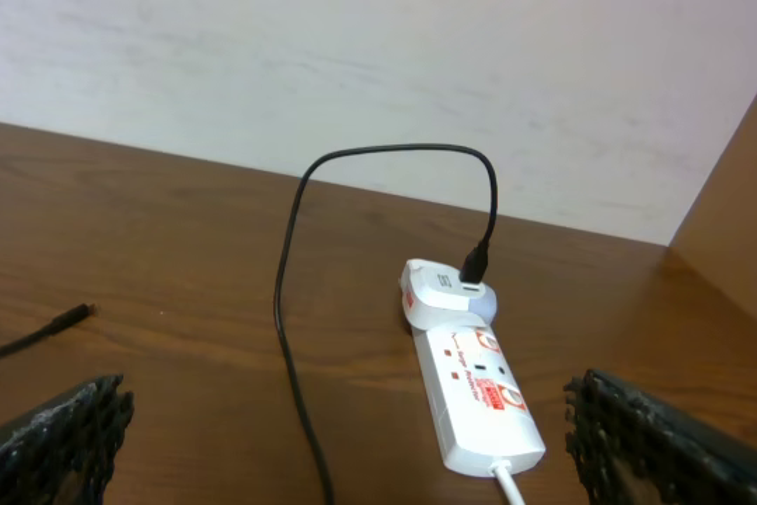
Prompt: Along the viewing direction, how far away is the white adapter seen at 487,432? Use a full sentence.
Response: The estimated depth of the white adapter seen at 487,432 from the camera is 283 mm.

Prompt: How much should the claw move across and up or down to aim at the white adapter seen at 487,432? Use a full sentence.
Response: The planar move that aligns the end effector with the white adapter seen at 487,432 is 92 mm to the right and 150 mm down.

